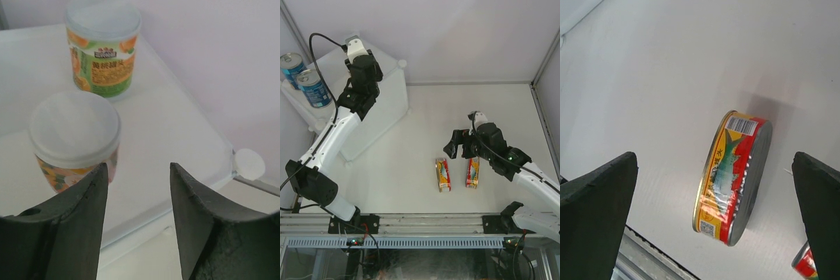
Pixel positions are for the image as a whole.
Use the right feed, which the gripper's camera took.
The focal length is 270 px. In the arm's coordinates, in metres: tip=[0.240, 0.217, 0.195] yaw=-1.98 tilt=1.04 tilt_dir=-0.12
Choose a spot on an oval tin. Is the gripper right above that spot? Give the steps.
Oval tin: at (732, 168)
Spot straight below the gripper: (784, 151)
Error right in the picture ≈ -0.037 m
Error up in the picture ≈ -0.016 m
Picture right, in the arm's axes = (cos(yaw), sin(yaw)) = (cos(-1.98), sin(-1.98)) = (-0.398, -0.917)
Picture up, in the arm's axes = (-sin(yaw), cos(yaw)) = (0.917, -0.398)
Move = error right · picture right + error up · picture up = -0.037 · (-0.398, -0.917) + (-0.016) · (0.917, -0.398) = (0.000, 0.040) m
New position = tip + move = (0.240, 0.217) + (0.000, 0.040) = (0.240, 0.257) m
Length of the move = √(0.000² + 0.040²) = 0.040 m
Lined up (within 0.02 m)? 0.040 ≥ 0.02, so no
